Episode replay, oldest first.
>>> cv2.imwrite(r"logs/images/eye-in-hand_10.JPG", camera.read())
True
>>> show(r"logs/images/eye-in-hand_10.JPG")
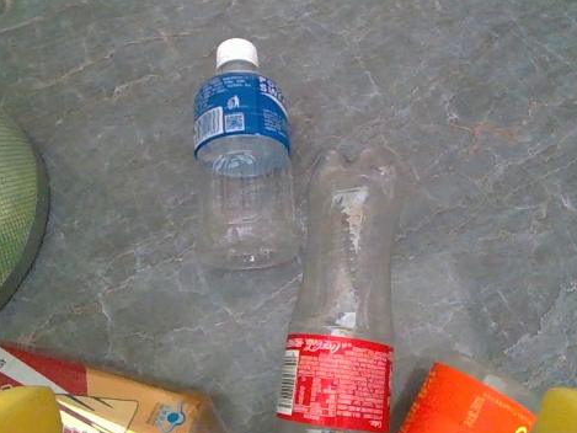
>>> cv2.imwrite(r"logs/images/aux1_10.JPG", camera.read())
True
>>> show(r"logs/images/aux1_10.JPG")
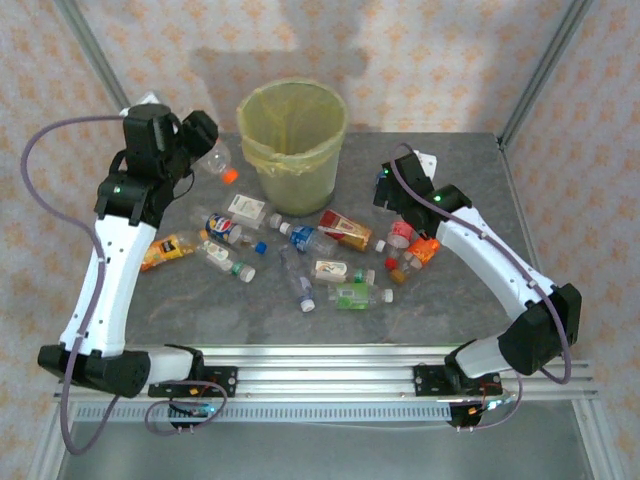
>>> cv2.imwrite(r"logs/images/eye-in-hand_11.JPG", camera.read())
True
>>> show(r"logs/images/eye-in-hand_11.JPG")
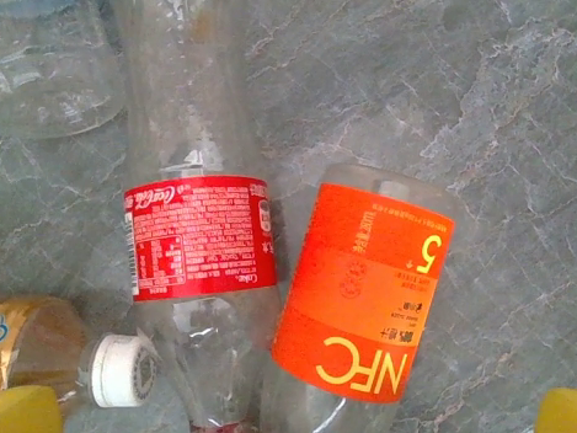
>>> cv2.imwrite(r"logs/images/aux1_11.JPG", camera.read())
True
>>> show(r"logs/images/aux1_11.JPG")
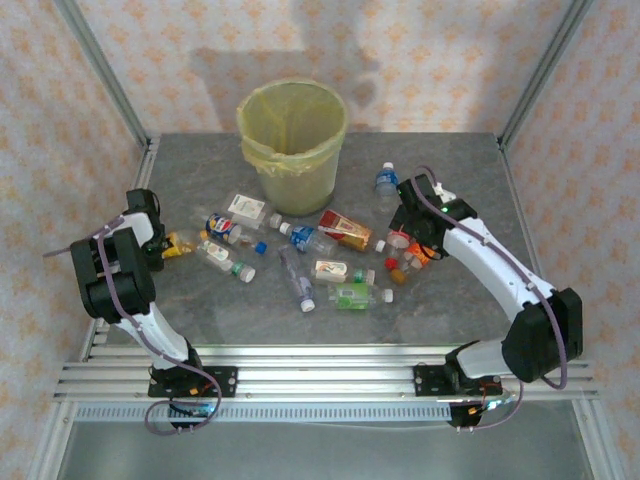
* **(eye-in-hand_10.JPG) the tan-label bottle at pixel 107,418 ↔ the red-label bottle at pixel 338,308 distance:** 0.13 m
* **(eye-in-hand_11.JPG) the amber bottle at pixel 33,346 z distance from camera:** 0.19 m
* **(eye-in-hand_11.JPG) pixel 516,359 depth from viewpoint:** 0.22 m
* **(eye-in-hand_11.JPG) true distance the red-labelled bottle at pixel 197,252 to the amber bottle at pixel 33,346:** 0.08 m
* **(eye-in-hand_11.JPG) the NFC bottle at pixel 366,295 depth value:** 0.18 m
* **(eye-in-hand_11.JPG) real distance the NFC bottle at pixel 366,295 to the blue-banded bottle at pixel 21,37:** 0.18 m
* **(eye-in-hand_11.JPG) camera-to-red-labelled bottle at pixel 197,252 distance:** 0.18 m
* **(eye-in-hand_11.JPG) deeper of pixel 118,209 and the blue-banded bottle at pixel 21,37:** pixel 118,209
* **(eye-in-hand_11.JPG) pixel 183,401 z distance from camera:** 0.20 m
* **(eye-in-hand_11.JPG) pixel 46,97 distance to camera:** 0.21 m
